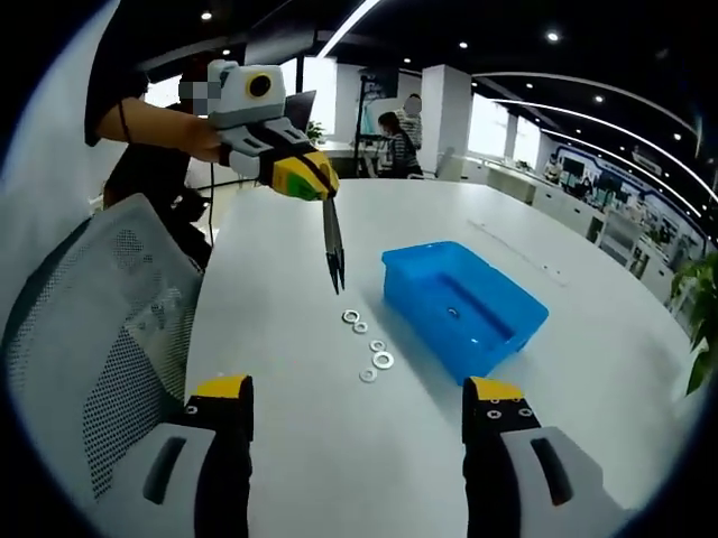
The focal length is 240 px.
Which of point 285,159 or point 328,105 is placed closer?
point 285,159

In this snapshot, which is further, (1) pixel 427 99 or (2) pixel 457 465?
(1) pixel 427 99

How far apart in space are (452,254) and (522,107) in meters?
7.05

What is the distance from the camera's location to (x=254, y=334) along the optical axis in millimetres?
217

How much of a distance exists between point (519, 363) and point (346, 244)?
0.31m

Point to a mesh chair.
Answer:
[102,337]

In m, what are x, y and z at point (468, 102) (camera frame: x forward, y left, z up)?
(3.335, -2.094, 3.314)

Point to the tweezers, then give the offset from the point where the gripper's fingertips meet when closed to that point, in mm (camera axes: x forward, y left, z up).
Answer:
(333, 240), offset (62, 25, 88)

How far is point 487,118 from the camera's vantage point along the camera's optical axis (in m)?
4.08

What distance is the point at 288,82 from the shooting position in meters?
3.03

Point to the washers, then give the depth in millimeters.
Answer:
(378, 346), 219 millimeters

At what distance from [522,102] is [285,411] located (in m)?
6.44

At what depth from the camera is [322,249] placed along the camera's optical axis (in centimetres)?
37.1

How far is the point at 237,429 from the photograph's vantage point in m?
0.06

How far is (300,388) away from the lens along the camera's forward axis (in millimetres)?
175

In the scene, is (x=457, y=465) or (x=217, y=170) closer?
(x=457, y=465)

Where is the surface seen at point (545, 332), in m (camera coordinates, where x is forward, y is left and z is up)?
(0.232, -0.242, -0.076)

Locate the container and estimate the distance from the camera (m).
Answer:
(494, 294), 0.254 m

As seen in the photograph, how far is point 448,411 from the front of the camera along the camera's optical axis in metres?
0.16

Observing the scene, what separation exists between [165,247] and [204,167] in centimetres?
460.3

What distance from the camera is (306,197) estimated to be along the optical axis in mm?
171
